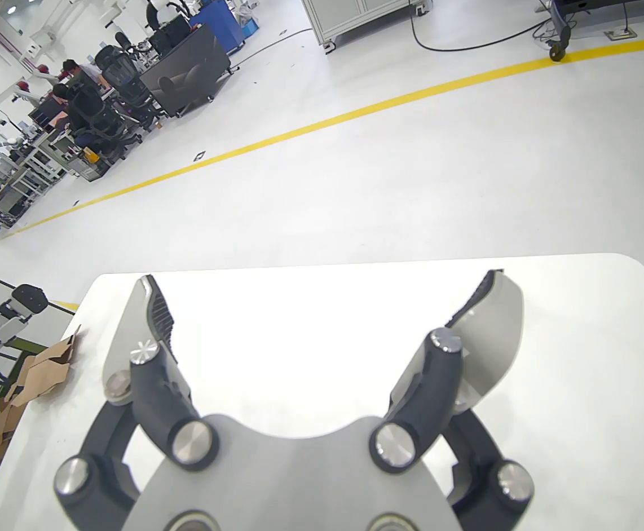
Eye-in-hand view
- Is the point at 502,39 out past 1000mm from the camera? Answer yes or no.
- yes
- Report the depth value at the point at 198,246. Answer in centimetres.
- 161.5cm
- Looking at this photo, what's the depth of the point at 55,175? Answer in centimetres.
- 387.0cm
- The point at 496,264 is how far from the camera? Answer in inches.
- 11.6in
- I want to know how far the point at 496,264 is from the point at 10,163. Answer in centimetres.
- 610.5cm
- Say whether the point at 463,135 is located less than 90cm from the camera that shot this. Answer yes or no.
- no
